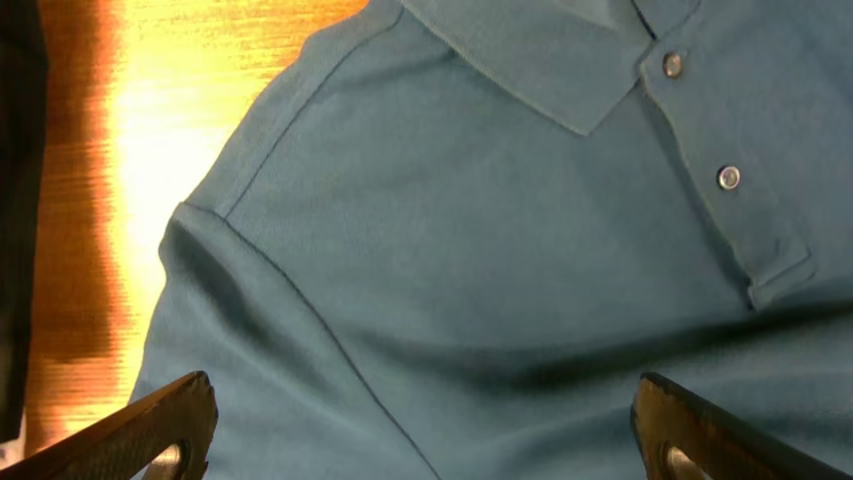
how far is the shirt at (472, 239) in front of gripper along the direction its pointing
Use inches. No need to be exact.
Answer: Approx. 4 in.
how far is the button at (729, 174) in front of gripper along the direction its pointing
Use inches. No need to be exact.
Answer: Approx. 4 in.
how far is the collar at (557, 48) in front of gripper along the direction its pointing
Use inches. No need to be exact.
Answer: Approx. 5 in.
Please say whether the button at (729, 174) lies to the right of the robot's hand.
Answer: Yes.
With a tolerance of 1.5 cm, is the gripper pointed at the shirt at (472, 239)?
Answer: No.
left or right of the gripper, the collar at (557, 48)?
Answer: Right.
